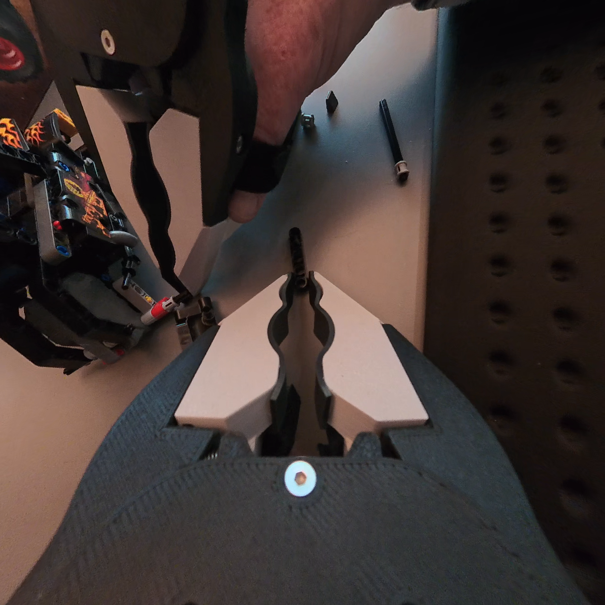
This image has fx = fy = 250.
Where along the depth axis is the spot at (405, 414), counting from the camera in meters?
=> The spot at (405, 414) lies at roughly 0.065 m from the camera.
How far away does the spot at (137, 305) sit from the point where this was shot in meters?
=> In this image, the depth of the spot at (137, 305) is roughly 0.158 m.
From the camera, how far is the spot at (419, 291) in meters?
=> The spot at (419, 291) lies at roughly 0.140 m from the camera.
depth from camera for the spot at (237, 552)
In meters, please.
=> The spot at (237, 552) appears at a camera distance of 0.041 m.
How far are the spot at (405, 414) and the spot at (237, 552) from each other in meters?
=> Straight-line distance, the spot at (405, 414) to the spot at (237, 552): 0.045 m.
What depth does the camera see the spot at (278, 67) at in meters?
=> In this image, the depth of the spot at (278, 67) is roughly 0.094 m.
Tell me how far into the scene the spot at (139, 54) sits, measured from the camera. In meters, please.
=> The depth of the spot at (139, 54) is 0.080 m.
